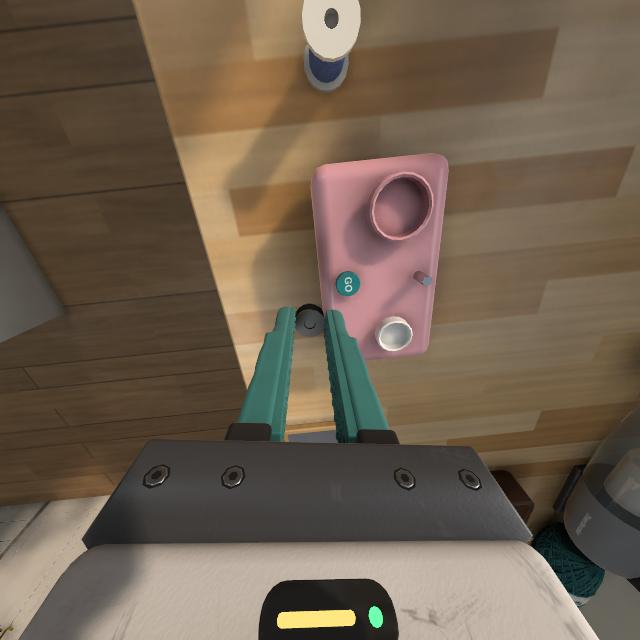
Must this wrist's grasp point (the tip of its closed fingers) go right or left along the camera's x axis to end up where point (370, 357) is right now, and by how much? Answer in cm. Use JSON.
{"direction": "right", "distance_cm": 5.5}

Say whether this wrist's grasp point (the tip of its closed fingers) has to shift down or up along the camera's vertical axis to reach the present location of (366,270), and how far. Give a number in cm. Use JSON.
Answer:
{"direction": "up", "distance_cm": 3.9}

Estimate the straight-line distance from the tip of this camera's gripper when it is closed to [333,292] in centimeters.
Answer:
4.5

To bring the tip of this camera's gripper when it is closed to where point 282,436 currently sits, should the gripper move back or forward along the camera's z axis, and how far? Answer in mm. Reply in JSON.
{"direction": "back", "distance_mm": 92}

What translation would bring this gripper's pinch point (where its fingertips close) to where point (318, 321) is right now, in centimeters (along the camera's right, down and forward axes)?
(0.6, 0.1, -0.5)

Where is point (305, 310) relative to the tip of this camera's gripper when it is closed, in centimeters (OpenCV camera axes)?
(-0.3, -0.6, -0.8)

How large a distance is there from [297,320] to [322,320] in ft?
0.055

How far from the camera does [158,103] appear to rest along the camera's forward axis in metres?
0.851

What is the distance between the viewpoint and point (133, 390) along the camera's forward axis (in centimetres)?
138.5

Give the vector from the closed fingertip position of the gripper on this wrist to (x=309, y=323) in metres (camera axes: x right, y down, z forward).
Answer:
(0.000, 0.003, -0.003)

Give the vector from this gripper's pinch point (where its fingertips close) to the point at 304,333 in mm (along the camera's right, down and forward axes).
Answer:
(-4, 10, -1)

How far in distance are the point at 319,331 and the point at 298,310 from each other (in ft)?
0.069

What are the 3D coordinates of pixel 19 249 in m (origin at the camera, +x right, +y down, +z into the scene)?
(-1.240, -0.291, 1.006)

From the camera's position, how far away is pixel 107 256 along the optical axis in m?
1.065

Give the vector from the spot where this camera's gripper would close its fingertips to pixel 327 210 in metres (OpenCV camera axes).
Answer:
(0.012, -0.078, 0.007)

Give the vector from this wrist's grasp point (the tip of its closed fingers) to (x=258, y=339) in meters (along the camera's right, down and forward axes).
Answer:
(-0.062, 0.022, 0.103)

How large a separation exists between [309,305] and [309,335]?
0.021m

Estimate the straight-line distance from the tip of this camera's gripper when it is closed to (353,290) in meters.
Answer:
0.050

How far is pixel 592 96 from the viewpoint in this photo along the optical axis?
0.623 ft

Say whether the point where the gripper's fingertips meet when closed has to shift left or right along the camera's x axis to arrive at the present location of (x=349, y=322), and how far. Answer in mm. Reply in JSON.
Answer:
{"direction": "right", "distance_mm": 33}
